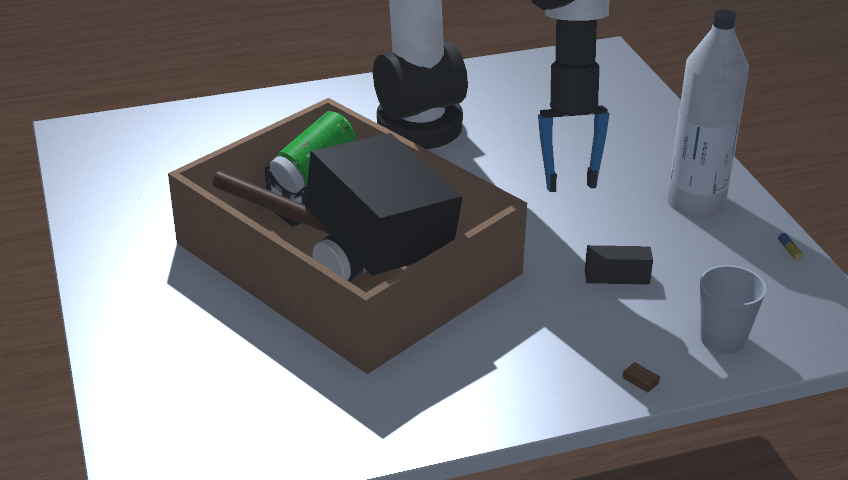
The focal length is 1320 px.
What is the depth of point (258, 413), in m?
1.616
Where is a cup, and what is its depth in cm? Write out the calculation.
Position in the image: (725, 318)
Edge pixels: (733, 265), (733, 353)
Apparent size = 353 − 265 = 88 px
Physical size ≈ 11.4 cm
Depth = focal length × physical size / apparent size = 1320 × 11.4 / 88 = 171.0 cm
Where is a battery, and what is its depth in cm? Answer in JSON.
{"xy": [790, 246], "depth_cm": 188.5}
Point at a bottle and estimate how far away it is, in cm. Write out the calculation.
Position in the image: (708, 121)
Edge pixels: (696, 216), (725, 10)
Apparent size = √((725 − 696)² + (216 − 10)²) = 208 px
Physical size ≈ 31.5 cm
Depth = focal length × physical size / apparent size = 1320 × 31.5 / 208 = 199.9 cm
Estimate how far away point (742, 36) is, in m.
4.145
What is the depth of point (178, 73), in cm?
392.2
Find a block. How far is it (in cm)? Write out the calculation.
Position in the image: (618, 264)
Edge pixels: (585, 264), (652, 265)
Apparent size = √((652 − 585)² + (265 − 264)²) = 67 px
Physical size ≈ 9.2 cm
Depth = focal length × physical size / apparent size = 1320 × 9.2 / 67 = 181.3 cm
